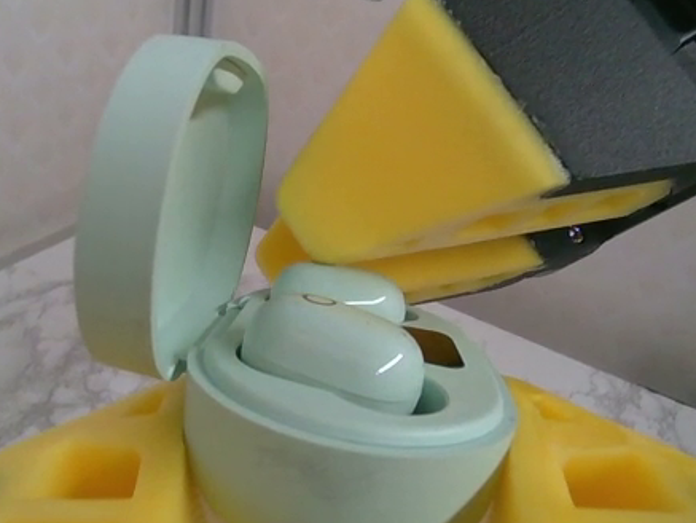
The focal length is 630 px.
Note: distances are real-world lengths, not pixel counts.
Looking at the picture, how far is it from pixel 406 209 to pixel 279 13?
716mm

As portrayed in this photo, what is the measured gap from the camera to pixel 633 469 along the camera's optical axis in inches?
2.98

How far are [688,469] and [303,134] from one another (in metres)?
0.750

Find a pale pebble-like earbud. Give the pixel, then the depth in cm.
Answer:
[332, 340], 7.5 cm

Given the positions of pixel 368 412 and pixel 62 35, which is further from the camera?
pixel 62 35

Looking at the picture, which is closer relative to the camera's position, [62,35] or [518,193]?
[518,193]

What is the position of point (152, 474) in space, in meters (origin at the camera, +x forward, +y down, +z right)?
(0.070, 0.023, -0.022)

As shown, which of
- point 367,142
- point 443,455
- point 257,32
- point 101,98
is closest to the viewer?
point 443,455

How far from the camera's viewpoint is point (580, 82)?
0.286 ft

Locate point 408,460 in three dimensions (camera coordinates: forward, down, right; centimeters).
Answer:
(6.6, 2.1, 0.6)

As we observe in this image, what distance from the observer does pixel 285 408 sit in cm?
6.9

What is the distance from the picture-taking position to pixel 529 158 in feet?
0.268

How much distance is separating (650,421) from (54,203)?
673 millimetres

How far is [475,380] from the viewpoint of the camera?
8.3 cm

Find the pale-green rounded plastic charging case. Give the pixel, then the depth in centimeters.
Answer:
(346, 474), 6.7 centimeters

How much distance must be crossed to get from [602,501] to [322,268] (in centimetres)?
4.8

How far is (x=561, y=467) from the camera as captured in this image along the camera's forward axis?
7.4 cm

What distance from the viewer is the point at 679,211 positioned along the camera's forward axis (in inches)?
25.32

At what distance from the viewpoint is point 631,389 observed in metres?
0.656
